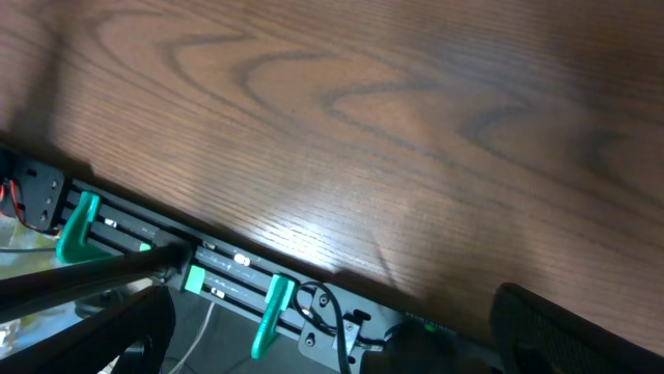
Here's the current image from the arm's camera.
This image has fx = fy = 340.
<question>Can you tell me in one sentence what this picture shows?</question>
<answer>A brown wood-grain surface fills most of the view, with a dark rail carrying green pieces and wires running along its lower left edge.</answer>
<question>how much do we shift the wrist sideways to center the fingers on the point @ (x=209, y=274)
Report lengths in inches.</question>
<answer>left: 4.7</answer>
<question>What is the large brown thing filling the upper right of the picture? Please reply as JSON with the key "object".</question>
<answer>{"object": "wood-grain tabletop"}</answer>
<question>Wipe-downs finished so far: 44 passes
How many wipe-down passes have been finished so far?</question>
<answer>So far, 44 passes have been finished.</answer>
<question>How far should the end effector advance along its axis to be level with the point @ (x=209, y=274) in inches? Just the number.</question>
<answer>7.5</answer>
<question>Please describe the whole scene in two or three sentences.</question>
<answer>The camera looks down at a bare brown surface with a strong wood-grain pattern and a bright patch of reflected light. Along its lower left edge runs a dark rail assembly with bright green hook-like pieces, metal plates and some wires. Dark gripper parts reach in from the bottom of the view.</answer>
